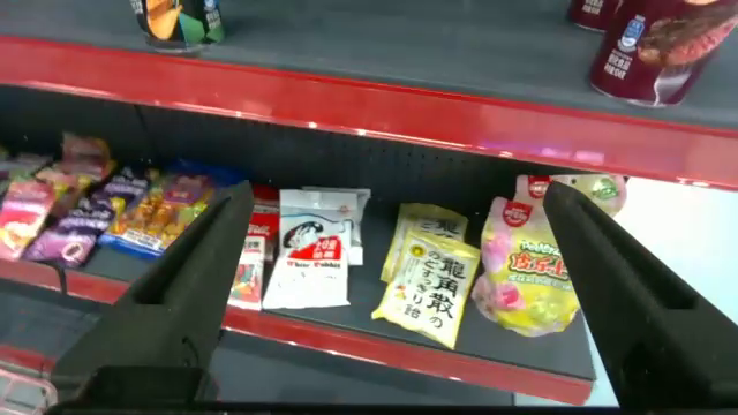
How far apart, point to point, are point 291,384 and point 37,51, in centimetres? 81.1
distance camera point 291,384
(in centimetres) 90.9
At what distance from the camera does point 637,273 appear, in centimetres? 9.1
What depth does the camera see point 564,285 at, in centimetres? 52.4
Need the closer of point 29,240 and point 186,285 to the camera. point 186,285
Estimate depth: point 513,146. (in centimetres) 27.6
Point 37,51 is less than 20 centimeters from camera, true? no
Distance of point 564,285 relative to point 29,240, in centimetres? 89.6
